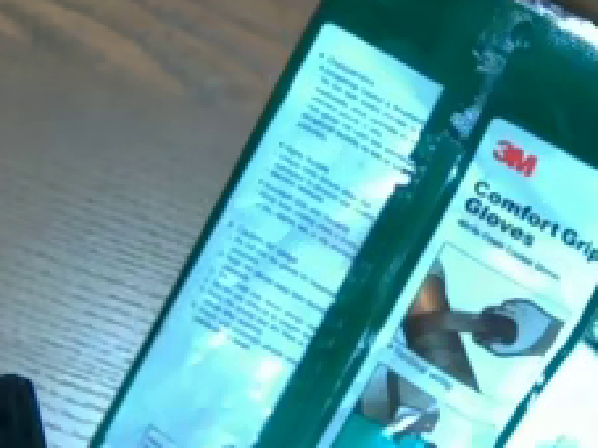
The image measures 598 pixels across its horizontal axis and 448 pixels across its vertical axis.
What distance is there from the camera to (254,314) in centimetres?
31.6

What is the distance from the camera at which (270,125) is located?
313 millimetres

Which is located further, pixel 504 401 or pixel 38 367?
pixel 38 367

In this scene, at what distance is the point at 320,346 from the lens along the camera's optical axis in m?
0.31

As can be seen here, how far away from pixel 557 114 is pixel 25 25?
19.4 centimetres

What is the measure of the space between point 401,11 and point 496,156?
0.203ft

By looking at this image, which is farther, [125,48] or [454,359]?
[125,48]

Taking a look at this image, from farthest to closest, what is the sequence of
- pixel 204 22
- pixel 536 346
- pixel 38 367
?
pixel 38 367 → pixel 204 22 → pixel 536 346

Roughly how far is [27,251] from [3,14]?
3.43 inches

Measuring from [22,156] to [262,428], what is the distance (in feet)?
0.43

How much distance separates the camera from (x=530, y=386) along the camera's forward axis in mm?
295

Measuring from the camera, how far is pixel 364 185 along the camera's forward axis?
30.3 centimetres

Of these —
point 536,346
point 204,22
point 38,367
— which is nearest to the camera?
point 536,346

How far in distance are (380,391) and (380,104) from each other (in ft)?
0.33

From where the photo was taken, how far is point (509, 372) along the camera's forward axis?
293mm

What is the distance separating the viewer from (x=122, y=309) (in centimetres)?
33.2

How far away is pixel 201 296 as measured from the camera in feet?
1.05

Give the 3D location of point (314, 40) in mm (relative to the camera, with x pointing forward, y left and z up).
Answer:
(306, -6, 66)

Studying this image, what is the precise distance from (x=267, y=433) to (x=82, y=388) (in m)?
0.07

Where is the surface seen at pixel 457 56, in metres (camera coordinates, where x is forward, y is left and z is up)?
(0.294, -0.056, 0.059)

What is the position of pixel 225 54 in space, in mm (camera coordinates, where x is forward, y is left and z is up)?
(315, 27, 63)

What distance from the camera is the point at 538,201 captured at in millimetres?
289

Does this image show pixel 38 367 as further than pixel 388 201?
Yes
